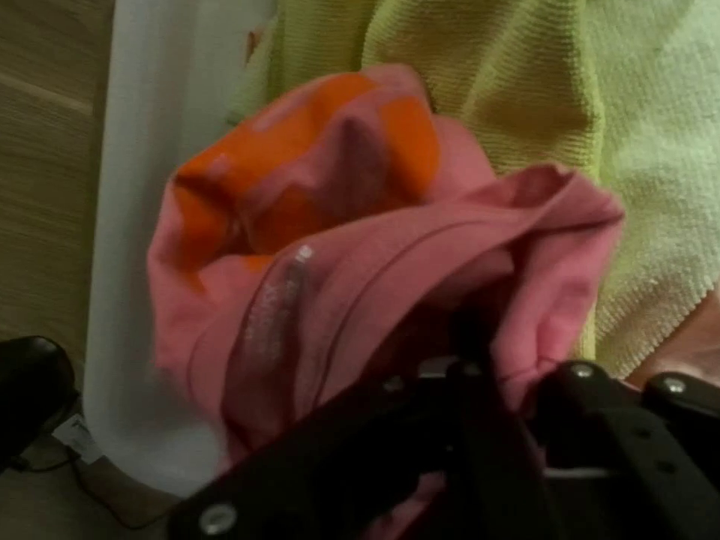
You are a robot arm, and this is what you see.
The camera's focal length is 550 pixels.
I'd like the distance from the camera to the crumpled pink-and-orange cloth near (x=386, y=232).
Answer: 12.7 cm
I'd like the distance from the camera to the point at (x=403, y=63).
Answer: 18.9 cm
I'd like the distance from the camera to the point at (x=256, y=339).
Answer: 13.7 cm
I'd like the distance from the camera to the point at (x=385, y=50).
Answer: 19.2 cm
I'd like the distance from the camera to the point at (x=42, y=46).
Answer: 54.6 cm
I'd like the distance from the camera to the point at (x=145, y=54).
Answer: 17.7 cm
